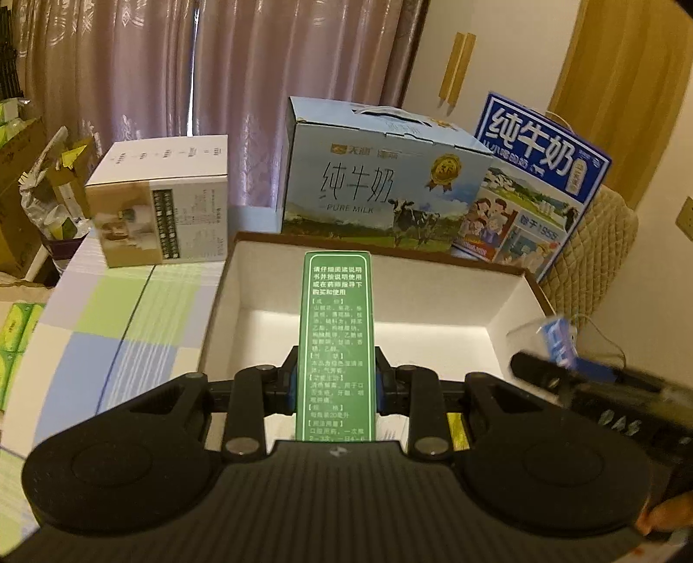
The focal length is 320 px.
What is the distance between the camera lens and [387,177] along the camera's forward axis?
1.272ft

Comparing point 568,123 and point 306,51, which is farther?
point 306,51

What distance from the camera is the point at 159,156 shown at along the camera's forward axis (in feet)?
1.13

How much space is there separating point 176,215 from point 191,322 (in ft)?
0.42

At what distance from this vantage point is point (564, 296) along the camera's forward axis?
700 millimetres

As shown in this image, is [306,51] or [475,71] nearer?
[475,71]

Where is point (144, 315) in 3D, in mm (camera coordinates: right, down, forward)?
(-231, 48, 334)

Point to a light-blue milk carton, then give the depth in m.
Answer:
(380,190), 0.399 m

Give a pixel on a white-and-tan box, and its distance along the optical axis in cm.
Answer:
[165, 203], 33.5 cm

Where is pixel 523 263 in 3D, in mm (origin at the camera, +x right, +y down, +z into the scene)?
(330, -22, 511)

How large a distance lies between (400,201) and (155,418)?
400 millimetres

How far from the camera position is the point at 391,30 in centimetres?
92.5

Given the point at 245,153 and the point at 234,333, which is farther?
the point at 245,153

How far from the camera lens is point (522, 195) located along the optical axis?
45.0cm

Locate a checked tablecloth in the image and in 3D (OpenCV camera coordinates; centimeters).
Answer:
(108, 311), at (-28.1, 4.4, 32.2)

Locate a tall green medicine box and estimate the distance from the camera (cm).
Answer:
[336,329], 11.8 cm

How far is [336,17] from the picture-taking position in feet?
2.99

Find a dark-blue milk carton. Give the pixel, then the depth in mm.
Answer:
(532, 190), 436 mm

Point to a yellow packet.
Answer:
(457,428)

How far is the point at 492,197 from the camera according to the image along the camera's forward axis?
18.77 inches

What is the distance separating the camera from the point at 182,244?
383mm

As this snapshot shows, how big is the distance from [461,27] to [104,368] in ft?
3.58

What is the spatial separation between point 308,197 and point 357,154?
0.08 meters
